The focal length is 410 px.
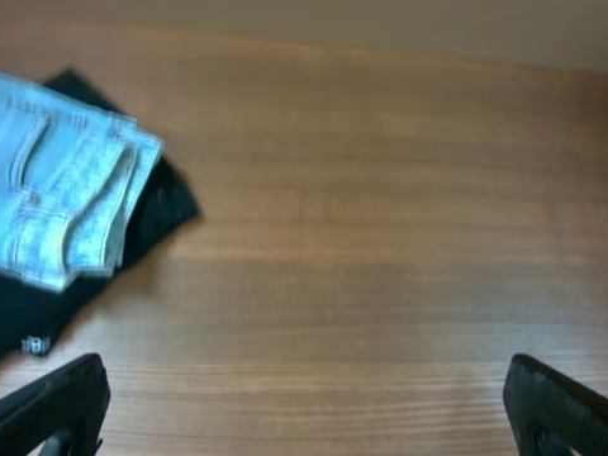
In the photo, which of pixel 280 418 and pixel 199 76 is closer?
pixel 280 418

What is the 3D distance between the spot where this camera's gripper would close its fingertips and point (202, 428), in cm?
37.3

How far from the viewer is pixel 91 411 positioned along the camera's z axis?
0.089 meters

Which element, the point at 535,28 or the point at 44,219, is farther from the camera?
the point at 535,28

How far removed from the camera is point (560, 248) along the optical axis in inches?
22.42

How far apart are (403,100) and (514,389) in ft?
1.991

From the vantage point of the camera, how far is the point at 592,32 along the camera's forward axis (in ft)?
2.170

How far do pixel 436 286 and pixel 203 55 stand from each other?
472 mm

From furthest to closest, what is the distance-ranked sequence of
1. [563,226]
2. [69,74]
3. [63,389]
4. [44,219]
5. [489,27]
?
[489,27] > [563,226] > [69,74] > [44,219] > [63,389]

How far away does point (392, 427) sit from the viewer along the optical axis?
43.9 cm

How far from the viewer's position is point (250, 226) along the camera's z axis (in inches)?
20.22

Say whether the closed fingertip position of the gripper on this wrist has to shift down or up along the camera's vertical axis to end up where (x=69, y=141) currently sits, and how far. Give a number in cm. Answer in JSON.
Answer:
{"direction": "up", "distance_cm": 12.3}

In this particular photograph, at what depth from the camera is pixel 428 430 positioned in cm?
44.4

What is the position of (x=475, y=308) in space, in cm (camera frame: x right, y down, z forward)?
(21.6, 10.1, 51.2)

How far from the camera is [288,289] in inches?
19.15

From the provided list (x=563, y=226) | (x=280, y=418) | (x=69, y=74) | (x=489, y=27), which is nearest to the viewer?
(x=280, y=418)

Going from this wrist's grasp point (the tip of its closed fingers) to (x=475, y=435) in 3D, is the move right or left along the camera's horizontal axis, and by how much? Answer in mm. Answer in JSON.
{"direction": "right", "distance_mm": 190}

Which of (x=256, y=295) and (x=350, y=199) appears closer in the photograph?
(x=256, y=295)

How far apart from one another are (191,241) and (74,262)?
141 mm

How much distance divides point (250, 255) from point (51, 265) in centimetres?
20.7

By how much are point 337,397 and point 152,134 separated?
1.316 ft

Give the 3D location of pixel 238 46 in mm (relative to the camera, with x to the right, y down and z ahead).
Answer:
(-101, -281, 636)

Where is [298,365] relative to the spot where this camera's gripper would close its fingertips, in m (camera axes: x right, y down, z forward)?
(-0.007, 0.117, 0.357)

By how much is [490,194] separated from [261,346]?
0.389 meters

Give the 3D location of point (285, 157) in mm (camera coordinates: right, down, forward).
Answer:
(-25, -96, 563)

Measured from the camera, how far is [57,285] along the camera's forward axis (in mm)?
374

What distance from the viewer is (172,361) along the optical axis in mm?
434
